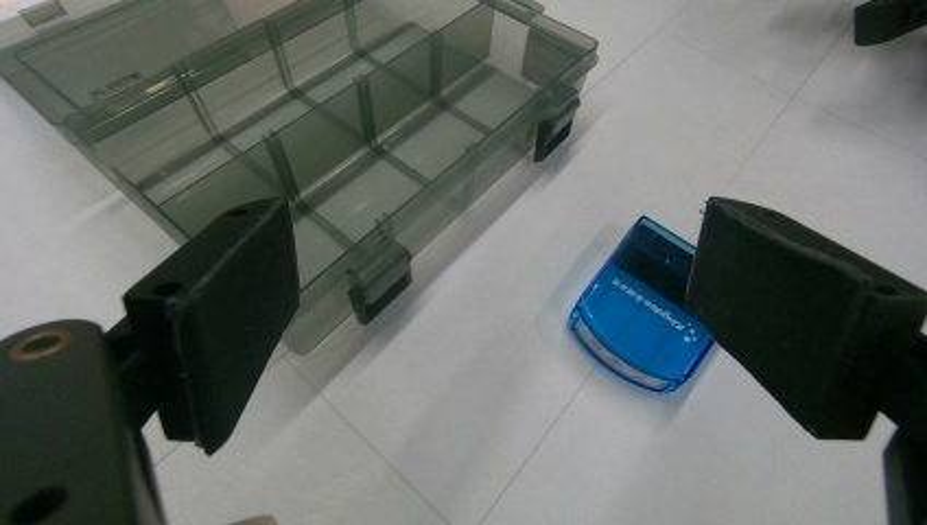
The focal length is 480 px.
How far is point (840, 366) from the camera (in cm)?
6.6
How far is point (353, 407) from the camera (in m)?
0.170
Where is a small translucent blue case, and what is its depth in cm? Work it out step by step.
Position in the image: (632, 324)
Opposite edges: (600, 272), (710, 348)
Size in pixels = √((710 - 600)² + (348 - 272)²) = 134 px
Physical size ≈ 4.7 cm
Distance from the camera = focal length · physical size / size in pixels = 480 · 4.7 / 134 = 16.8 cm
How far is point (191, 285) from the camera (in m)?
0.065
